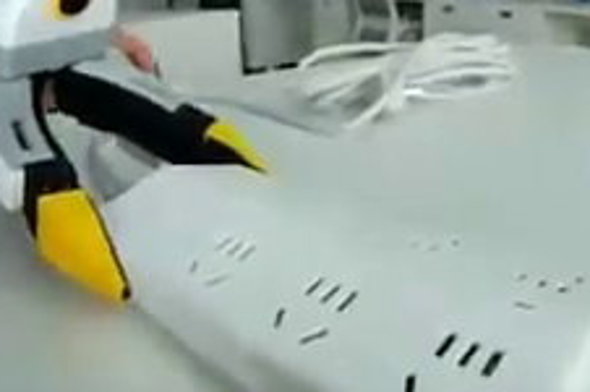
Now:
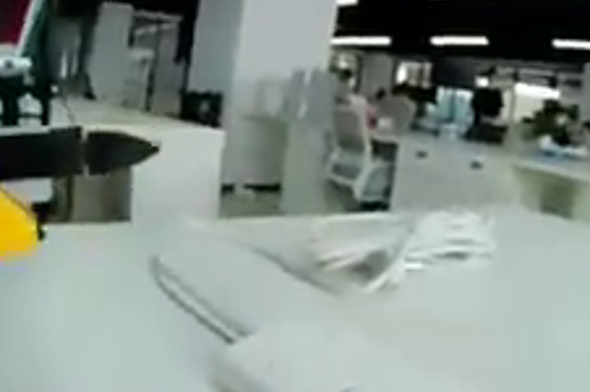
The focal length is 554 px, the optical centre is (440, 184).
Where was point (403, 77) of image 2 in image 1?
out of view
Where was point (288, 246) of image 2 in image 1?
[280, 95]
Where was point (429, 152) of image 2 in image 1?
[456, 6]
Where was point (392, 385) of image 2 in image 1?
[333, 215]
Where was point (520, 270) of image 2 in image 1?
[542, 95]
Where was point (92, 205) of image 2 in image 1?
hidden
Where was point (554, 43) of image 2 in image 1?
out of view
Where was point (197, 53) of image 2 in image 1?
out of view
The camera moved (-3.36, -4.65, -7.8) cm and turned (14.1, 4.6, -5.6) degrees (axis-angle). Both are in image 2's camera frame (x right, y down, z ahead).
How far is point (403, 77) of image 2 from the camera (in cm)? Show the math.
In image 1: out of view, so can't triangulate
Depth by eye ≈ 528.5 cm
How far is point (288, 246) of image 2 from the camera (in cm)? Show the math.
In image 1: (280, 95)
Lens distortion: too large to triangulate
Depth by eye ≈ 60.6 cm
